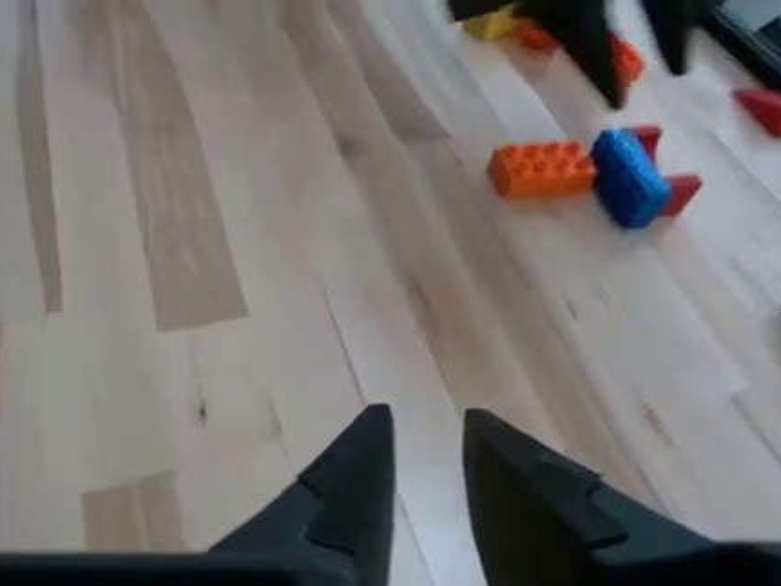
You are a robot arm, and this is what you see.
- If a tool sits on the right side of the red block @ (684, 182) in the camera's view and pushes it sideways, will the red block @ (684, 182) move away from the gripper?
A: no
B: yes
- A: no
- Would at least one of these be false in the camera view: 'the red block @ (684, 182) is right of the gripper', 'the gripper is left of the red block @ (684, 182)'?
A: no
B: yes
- A: no
